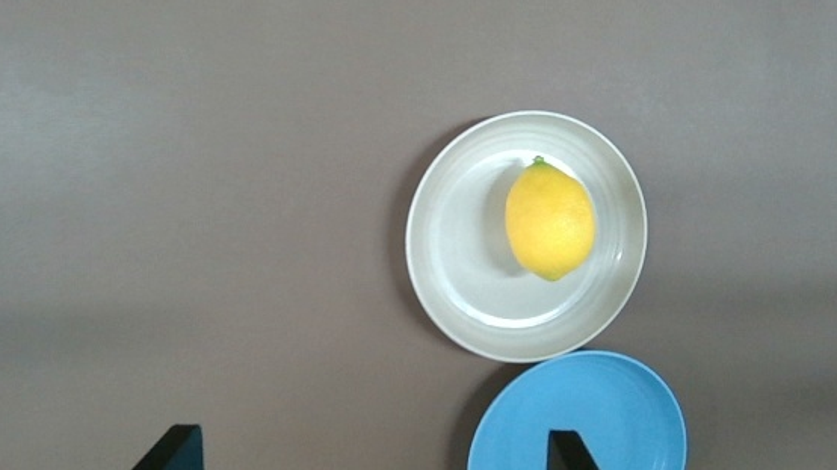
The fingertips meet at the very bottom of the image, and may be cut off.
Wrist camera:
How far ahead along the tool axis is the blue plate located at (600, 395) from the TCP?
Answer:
339 mm ahead.
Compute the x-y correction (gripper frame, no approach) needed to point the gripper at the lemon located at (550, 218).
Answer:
Move 109 mm right and 52 mm up.
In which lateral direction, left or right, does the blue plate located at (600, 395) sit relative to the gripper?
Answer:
Right!
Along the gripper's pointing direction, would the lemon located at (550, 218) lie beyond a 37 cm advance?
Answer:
no
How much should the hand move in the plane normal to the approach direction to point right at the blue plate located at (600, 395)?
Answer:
Move 174 mm right and 107 mm down.
